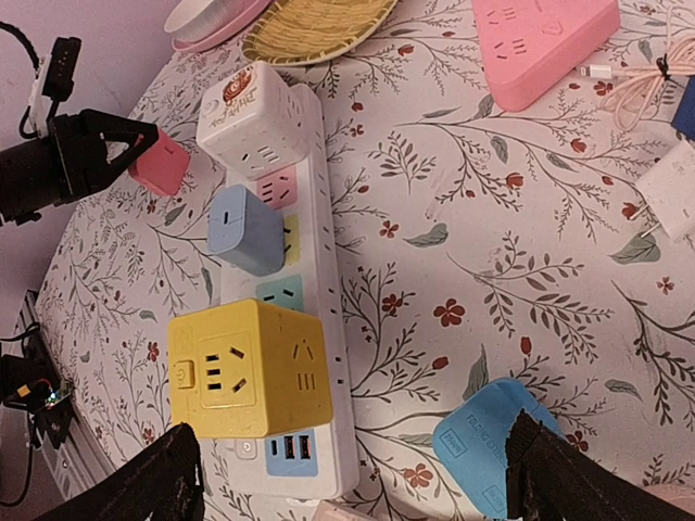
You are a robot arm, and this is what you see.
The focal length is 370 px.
- If this photo were rotated 180 degrees, which would then sit nearer the bottom edge, the light blue plug located at (x=244, y=232) or the white power strip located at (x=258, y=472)? Return JSON.
- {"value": "the light blue plug"}
- Which of left or right would make the claim 'the light blue plug located at (x=244, y=232) isn't on the gripper's ___' a lie, judging by the camera view? Return JSON.
- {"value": "left"}
- Would a rule saying the gripper must be to the left of the white power strip, in the camera's view, be satisfied? Return JSON.
- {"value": "no"}
